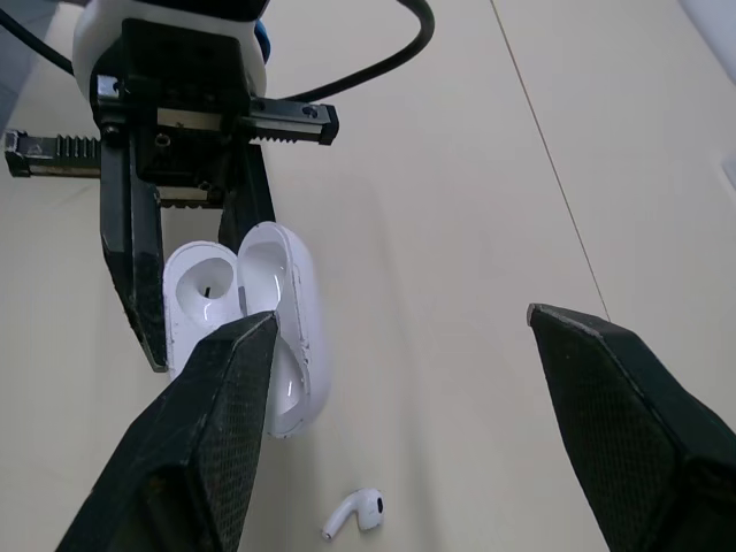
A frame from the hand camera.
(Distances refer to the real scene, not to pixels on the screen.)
Prompt: Give an estimate of the distance between the spot at pixel <97, 86> and the spot at pixel <221, 351>. Roughly is fine. Use a full sentence.
Response: The actual distance between the spot at pixel <97, 86> and the spot at pixel <221, 351> is close to 10cm.

Prompt: Which one is farther, camera-wise: the spot at pixel <585, 202> or the spot at pixel <168, 155>? Use a full sentence.
Response: Of the spot at pixel <585, 202> and the spot at pixel <168, 155>, the camera is farther from the spot at pixel <585, 202>.

Prompt: Distance between the spot at pixel <222, 492> and the spot at pixel <296, 106> please
Roughly is fine. Use a full sentence.
Response: distance from the spot at pixel <222, 492> to the spot at pixel <296, 106> is roughly 13cm

Prompt: Would you say the spot at pixel <222, 492> lies more than 3cm from where the camera is?
Response: yes

Prompt: Can you measure the spot at pixel <538, 137> to the spot at pixel <168, 155>? Roughly is fine. Reply in plain English.
Response: Straight-line distance, the spot at pixel <538, 137> to the spot at pixel <168, 155>: 35cm.

Prompt: The spot at pixel <538, 137>: less than 90cm from camera?
Response: yes

Prompt: From this vantage point, how far off is the spot at pixel <221, 351>? Roughly is fine. Use a full sentence.
Response: From where the picture was taken, the spot at pixel <221, 351> is about 7cm away.

Prompt: What's the z-distance of the spot at pixel <296, 106> from the camera? Roughly is fine. Use a full sentence.
Response: The range from the camera to the spot at pixel <296, 106> is 16cm.

